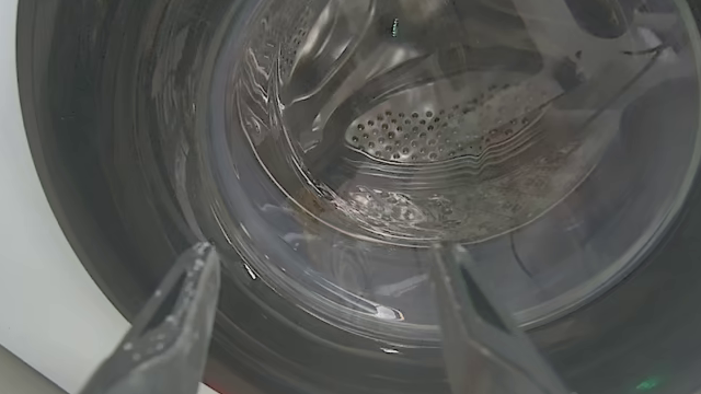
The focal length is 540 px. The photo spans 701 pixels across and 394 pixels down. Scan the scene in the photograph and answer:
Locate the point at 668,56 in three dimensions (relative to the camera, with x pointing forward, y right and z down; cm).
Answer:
(30.0, 17.4, -7.7)

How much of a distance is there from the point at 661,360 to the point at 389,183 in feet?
0.75

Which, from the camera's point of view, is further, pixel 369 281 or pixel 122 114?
pixel 369 281

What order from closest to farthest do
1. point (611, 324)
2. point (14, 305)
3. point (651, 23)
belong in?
point (651, 23), point (611, 324), point (14, 305)

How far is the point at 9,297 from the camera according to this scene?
1.555ft

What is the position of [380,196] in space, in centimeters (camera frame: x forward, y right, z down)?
(42.8, 2.4, 0.0)

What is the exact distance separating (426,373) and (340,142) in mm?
193

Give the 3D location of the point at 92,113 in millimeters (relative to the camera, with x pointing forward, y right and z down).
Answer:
(328, -157, -51)

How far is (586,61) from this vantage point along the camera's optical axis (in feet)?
1.10

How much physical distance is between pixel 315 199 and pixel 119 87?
0.17m

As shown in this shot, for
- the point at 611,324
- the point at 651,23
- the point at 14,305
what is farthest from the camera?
the point at 14,305

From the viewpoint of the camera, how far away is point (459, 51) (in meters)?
0.36

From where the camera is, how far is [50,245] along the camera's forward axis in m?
0.43

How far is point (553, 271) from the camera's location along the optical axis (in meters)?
0.39

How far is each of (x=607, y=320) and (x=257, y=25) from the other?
30.5 cm

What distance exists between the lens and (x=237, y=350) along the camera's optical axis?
1.359 feet

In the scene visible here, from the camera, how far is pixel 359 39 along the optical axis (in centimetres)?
36.2

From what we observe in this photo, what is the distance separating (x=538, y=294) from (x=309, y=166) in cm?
19.7

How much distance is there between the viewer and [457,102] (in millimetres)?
382

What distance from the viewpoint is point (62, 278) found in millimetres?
451

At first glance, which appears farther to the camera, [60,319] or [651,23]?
[60,319]

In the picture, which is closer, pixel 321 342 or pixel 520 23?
pixel 520 23

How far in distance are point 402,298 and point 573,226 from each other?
5.49 inches
